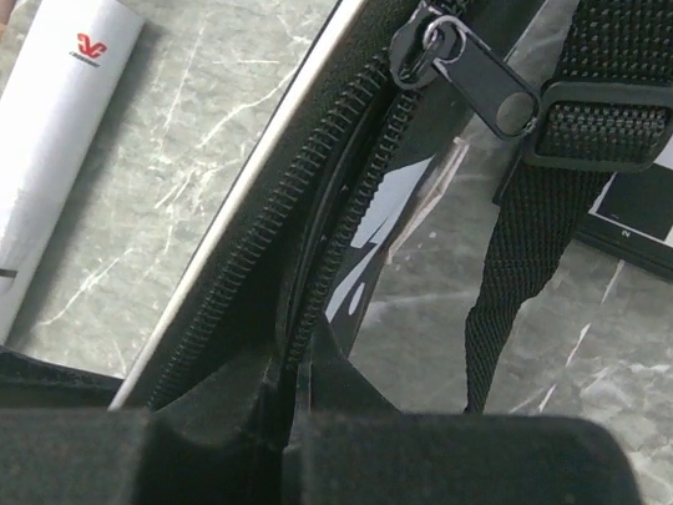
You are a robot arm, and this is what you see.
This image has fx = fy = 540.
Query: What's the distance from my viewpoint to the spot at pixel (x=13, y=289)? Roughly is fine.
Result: It's 392mm away.
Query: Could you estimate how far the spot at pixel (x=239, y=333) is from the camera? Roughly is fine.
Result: Around 109mm.
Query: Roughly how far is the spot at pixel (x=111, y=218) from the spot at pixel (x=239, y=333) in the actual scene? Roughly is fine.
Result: roughly 337mm
